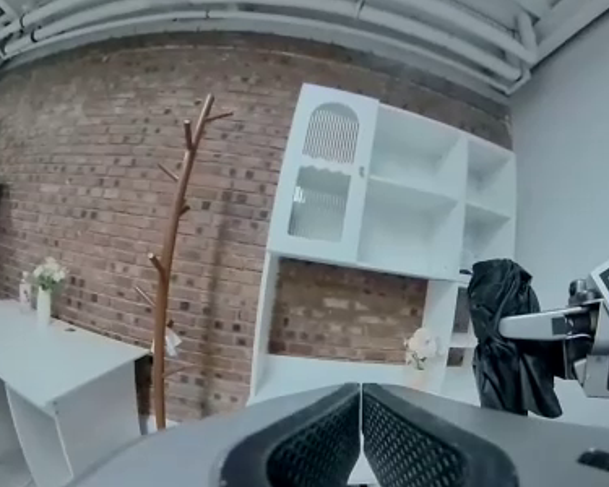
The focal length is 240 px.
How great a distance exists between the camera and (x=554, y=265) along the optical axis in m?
0.838

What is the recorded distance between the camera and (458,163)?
0.888 m

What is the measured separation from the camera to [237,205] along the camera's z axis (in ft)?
3.755

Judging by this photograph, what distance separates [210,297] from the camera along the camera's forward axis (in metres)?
1.101

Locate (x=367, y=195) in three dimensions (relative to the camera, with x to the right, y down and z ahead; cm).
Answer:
(26.0, -20.5, 100.1)

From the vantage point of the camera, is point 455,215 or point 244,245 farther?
point 244,245

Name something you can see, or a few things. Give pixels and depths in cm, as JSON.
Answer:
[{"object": "umbrella", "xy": [505, 338], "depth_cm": 20.7}]

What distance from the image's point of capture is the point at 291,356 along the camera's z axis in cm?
106.8

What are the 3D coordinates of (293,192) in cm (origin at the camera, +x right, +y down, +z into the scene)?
(-3.9, -16.9, 81.7)

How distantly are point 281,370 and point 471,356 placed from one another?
0.901 m

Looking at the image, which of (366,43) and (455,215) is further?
(366,43)

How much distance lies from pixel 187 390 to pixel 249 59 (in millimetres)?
1745

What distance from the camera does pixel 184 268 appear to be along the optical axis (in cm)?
111.4

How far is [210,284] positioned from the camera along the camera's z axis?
1106mm

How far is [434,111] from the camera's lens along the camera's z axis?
1.220m

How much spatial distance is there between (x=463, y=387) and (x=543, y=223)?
99.1 cm

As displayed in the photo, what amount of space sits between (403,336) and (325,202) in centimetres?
76.3

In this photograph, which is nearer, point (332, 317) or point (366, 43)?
point (332, 317)
